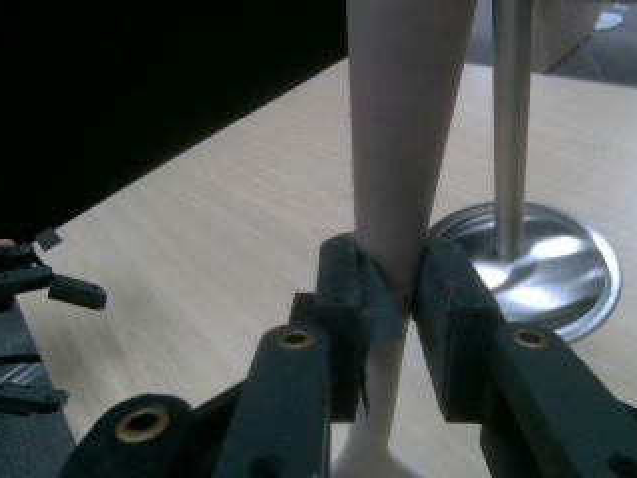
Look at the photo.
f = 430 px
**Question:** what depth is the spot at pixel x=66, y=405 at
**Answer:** 13.1 in

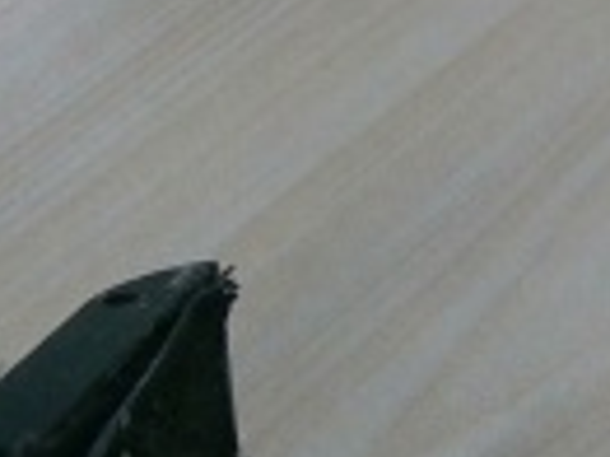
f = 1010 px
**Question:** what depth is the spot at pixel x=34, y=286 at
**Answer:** 6.6 in

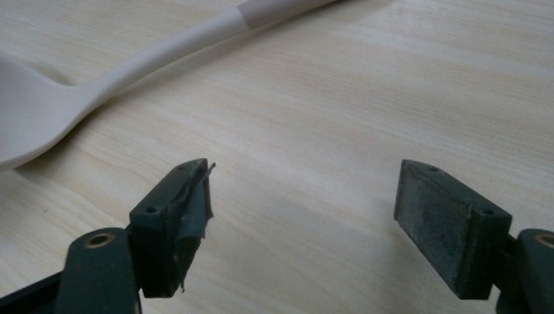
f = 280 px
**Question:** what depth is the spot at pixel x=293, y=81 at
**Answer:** 6.0 in

